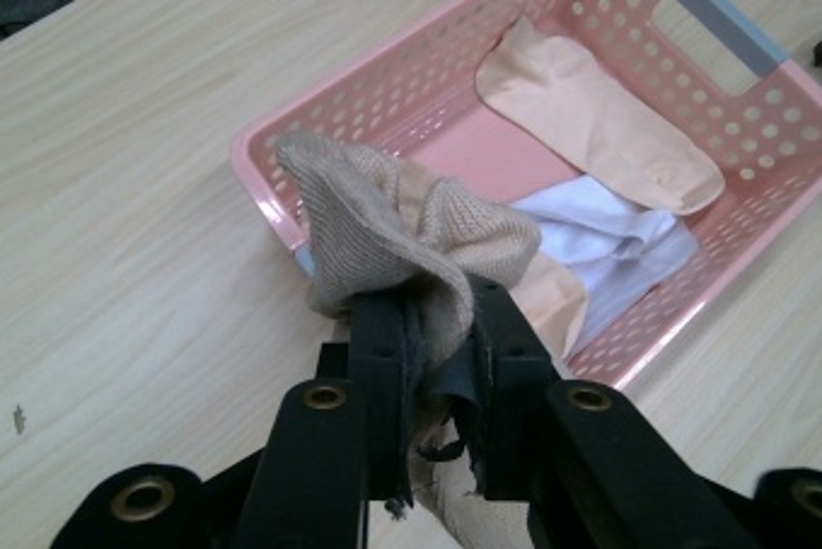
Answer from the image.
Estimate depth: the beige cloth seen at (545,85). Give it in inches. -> 14.7 inches
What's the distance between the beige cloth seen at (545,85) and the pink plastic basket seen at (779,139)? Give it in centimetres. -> 14.9 centimetres
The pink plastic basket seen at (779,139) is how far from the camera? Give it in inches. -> 12.7 inches
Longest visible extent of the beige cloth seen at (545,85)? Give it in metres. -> 0.179 metres
